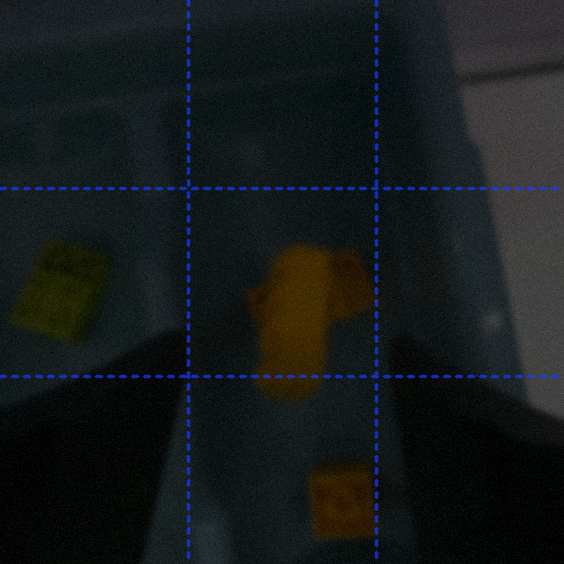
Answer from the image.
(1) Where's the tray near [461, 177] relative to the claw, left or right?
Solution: Right
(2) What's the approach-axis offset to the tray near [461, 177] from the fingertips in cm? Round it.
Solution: 7 cm
